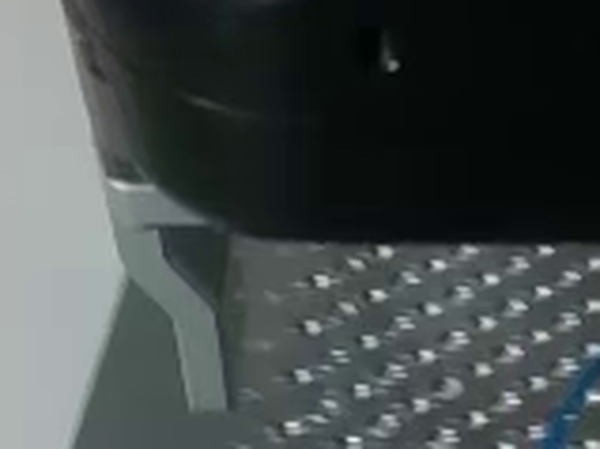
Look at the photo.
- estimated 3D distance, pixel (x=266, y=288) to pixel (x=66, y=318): 6.7 cm
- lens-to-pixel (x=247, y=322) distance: 37.9 cm
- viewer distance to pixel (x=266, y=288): 38.9 cm
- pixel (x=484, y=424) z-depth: 37.2 cm
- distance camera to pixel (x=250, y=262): 39.5 cm
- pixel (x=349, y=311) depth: 39.0 cm
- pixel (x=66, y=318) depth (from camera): 37.1 cm
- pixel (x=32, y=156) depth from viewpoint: 41.4 cm
